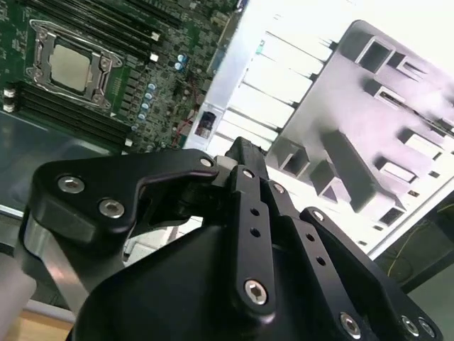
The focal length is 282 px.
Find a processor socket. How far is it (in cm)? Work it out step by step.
Position in the image: (71, 67)
Edge pixels: (61, 95), (79, 34)
Size in pixels = √((79 − 61)² + (95 − 34)²) = 64 px
True size ≈ 7.6 cm
Distance from the camera = focal length × true size / size in pixels = 282 × 7.6 / 64 = 33.5 cm
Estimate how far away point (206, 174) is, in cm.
11.1
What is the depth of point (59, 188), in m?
0.071
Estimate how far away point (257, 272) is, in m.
0.071
